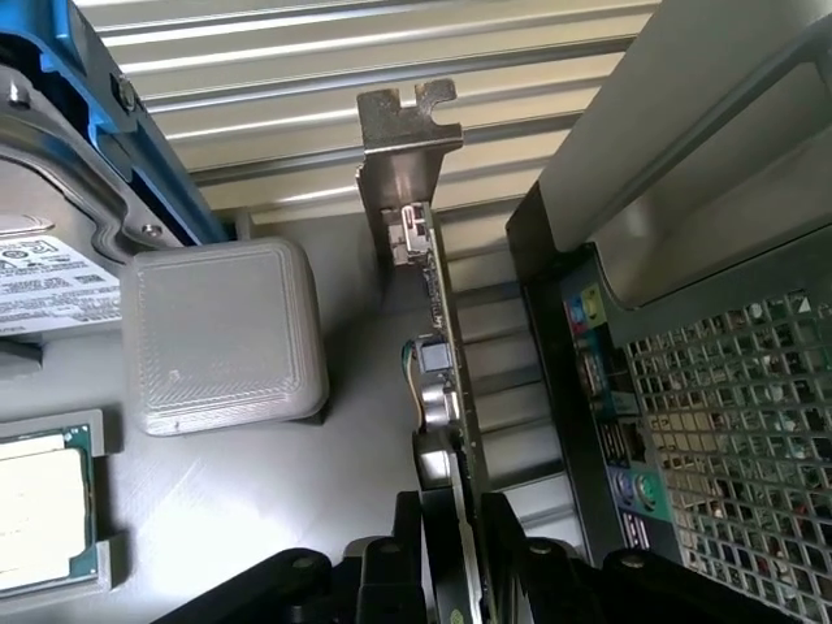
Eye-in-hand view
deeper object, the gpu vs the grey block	the gpu
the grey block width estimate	0.030 meters
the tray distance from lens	0.181 meters
